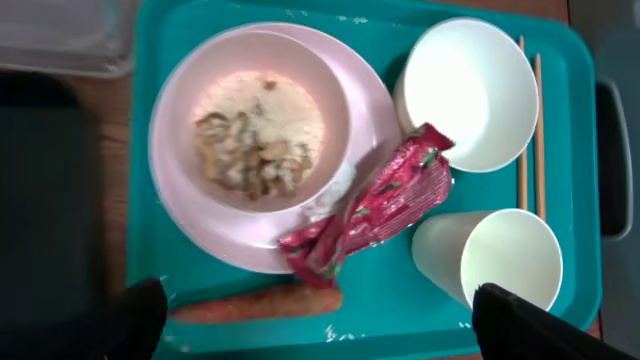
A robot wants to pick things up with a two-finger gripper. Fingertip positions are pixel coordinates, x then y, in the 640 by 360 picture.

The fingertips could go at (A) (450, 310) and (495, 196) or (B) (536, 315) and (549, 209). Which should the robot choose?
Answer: A

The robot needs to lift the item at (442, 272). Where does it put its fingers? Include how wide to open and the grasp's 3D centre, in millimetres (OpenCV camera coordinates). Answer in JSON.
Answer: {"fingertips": [[481, 193], [508, 307]], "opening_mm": 86, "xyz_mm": [126, 51, 234]}

